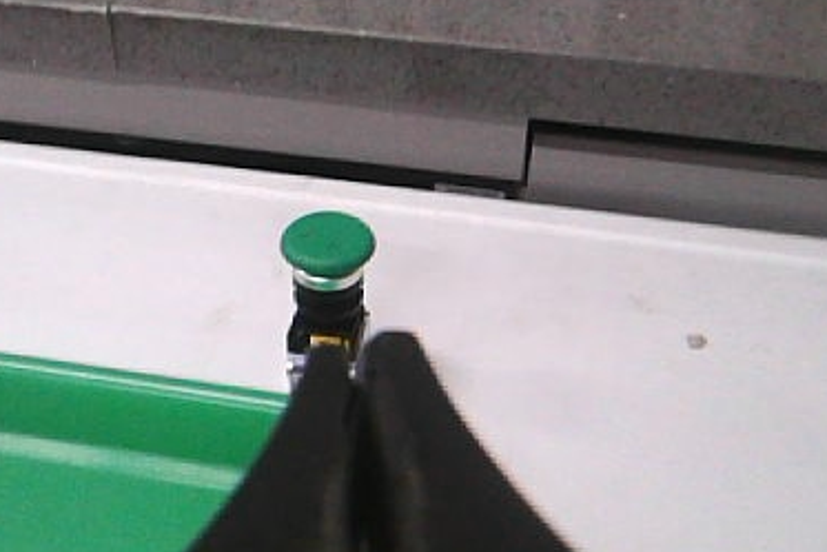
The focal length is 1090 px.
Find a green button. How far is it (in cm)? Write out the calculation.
Pixel: (327, 242)
Endpoints: (282, 244), (373, 244)
Span in the image = 373 - 282 = 91 px
True span ≈ 3.6 cm
Distance from the camera = focal length · true span / span in the image = 1090 · 3.6 / 91 = 43.1 cm
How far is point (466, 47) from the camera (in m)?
0.543
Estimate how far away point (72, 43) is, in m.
0.590
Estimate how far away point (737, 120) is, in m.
0.532
